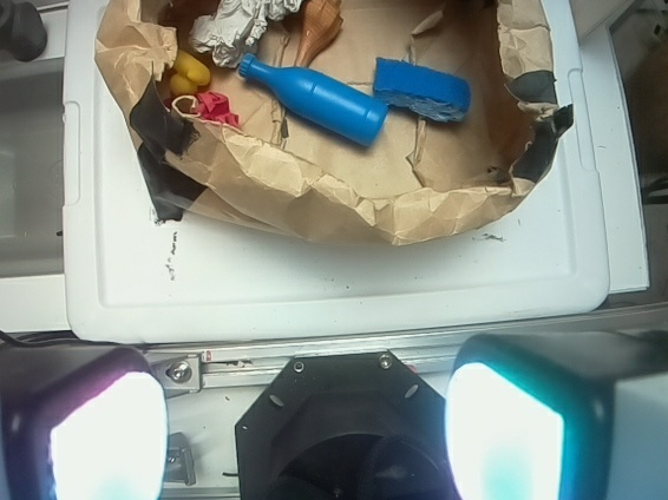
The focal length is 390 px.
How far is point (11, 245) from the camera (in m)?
0.327
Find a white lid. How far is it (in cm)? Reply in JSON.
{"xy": [346, 281], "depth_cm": 29.5}
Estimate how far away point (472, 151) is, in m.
0.290
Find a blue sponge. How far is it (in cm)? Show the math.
Location: (421, 86)
Endpoints: (374, 77), (470, 105)
Apparent size = √((470 − 374)² + (105 − 77)²) = 100 px
Actual size ≈ 7.2 cm
Distance from the camera = focal length × actual size / apparent size = 390 × 7.2 / 100 = 28.1 cm
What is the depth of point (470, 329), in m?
0.294
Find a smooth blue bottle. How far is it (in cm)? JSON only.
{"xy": [313, 98], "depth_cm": 28.6}
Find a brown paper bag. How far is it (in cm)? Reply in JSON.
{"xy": [322, 199], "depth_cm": 18.4}
